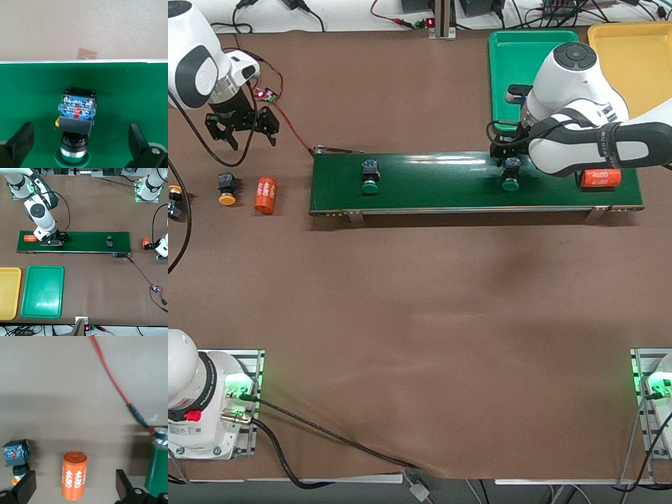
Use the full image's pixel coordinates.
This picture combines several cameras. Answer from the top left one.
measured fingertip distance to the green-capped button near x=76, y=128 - 0.014 m
